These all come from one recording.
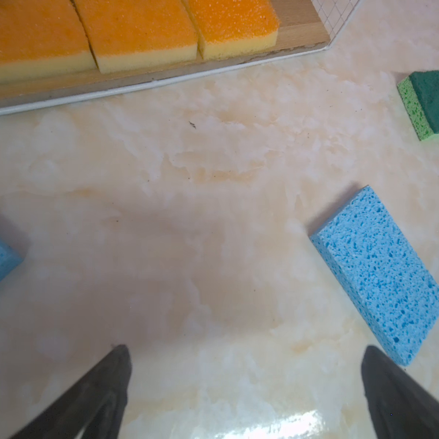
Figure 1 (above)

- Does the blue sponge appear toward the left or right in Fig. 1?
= right
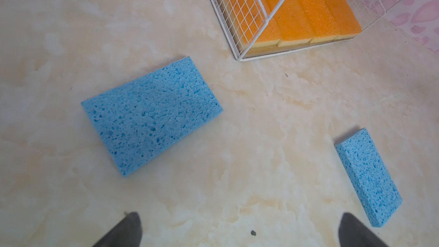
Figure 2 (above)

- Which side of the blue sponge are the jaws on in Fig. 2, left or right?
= right
